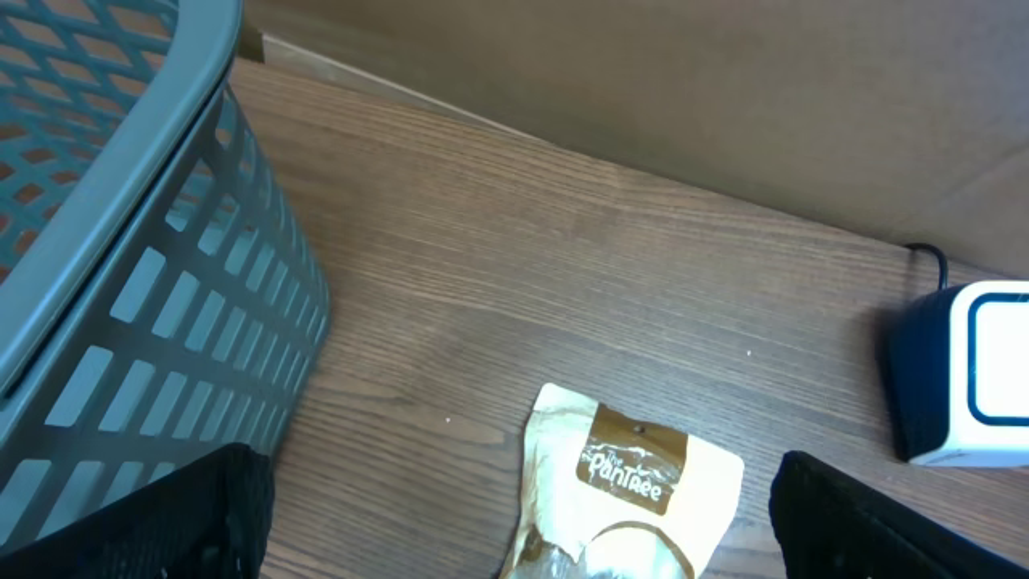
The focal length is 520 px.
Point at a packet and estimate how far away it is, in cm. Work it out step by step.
Location: (631, 484)
Edge pixels: (524, 480), (733, 515)
Size in the image = √((733 − 524)² + (515 − 480)²) = 212 px
Real size ≈ 14.7 cm
Distance from the camera = focal length × real size / size in the image = 520 × 14.7 / 212 = 36.1 cm
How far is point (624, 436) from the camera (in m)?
0.37
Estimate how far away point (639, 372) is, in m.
0.41
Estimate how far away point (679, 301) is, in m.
0.43
